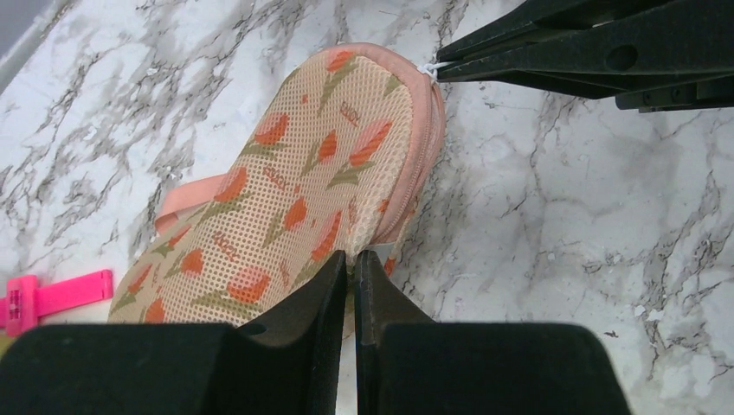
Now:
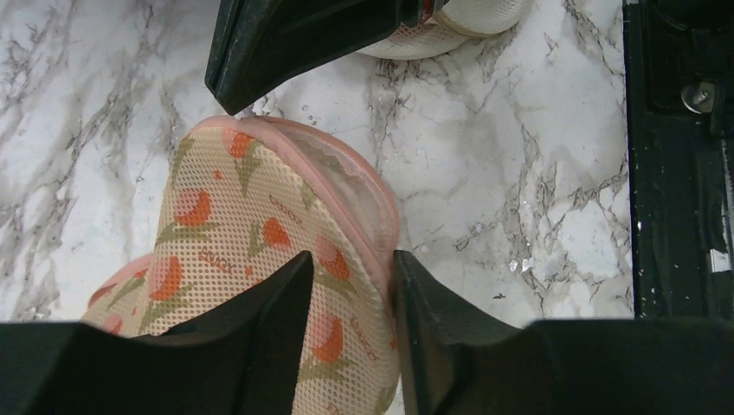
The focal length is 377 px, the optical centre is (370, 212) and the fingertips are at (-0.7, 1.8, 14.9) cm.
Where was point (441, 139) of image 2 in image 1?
[611, 153]
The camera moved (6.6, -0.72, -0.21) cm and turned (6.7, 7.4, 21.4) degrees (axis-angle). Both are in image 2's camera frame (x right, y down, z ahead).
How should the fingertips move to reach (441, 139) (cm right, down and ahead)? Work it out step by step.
Same point in image 1: (611, 153)
Lens distortion: small
With the camera's turn undone = (611, 153) rotated by (-6.7, -7.4, -21.4) degrees = (518, 131)
Shift in x = 518 - 441 = 77 px
Pixels from centre = 518 - 370 = 148 px
Depth = (focal length · move right - pixels from centre · move ahead) / shift = (377 · 6.6 - 148 · (-0.21)) / 77 = (2488.2 - (-31.08)) / 77 = 2519.28 / 77 = 32.7 cm
Right of the camera = (x - centre x) · depth / focal length = (441 - 370) · 32.7 / 377 = 6.2 cm
Down from the camera = (y - centre y) · depth / focal length = (139 - 212) · 32.7 / 377 = -6.3 cm
Offset = (right, down, depth) - fingertips = (6.2, -6.3, 32.7) - (-0.7, 1.8, 14.9) = (6.9, -8.1, 17.8) cm
Between the fingers? no
